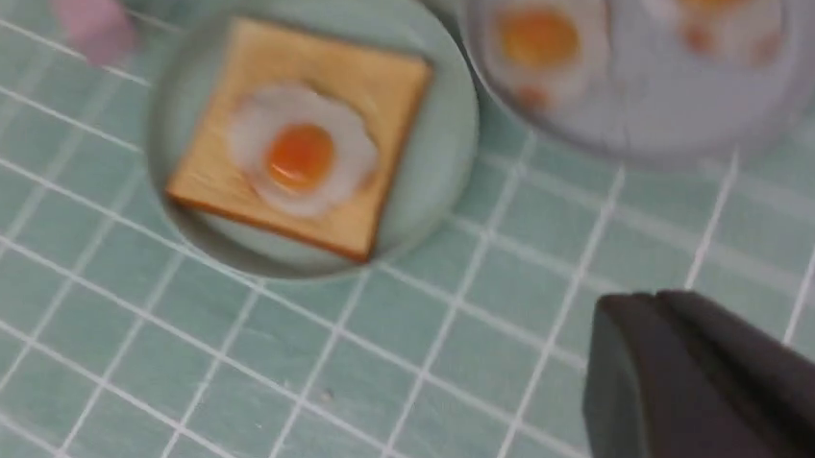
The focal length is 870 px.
Check whether the width of the toast at column 378, row 79 is under 7.2cm. Format: JSON Answer: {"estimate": false}
Tell me the distance from the viewpoint to the toast at column 378, row 79. Use centimetres. Format: JSON Answer: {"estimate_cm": 48}
How long would a straight line from the fried egg at column 301, row 146 to the toast at column 378, row 79 be in centimetres? Format: JSON Answer: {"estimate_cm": 6}
